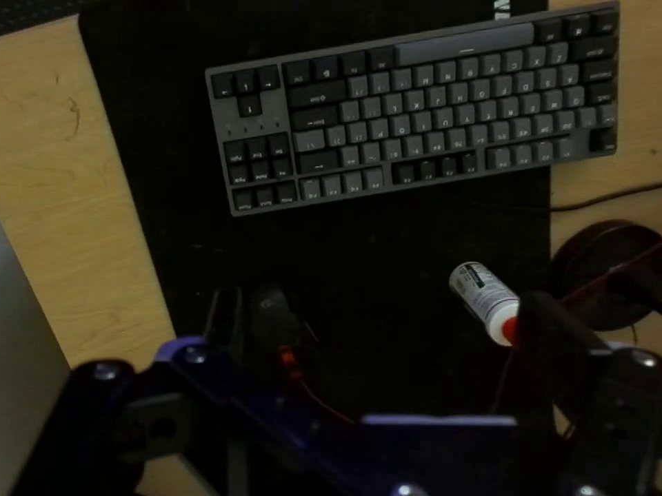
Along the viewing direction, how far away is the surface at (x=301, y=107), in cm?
Somewhere near 43.5cm.
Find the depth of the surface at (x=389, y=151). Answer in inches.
I'd estimate 17.7in.
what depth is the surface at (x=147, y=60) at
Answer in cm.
Maybe 42.9cm.
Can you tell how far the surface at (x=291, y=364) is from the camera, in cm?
Close to 53.4cm.
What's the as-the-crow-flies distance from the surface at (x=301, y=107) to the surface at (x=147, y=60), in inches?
~5.5in
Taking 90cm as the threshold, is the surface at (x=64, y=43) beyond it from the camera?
Nope.
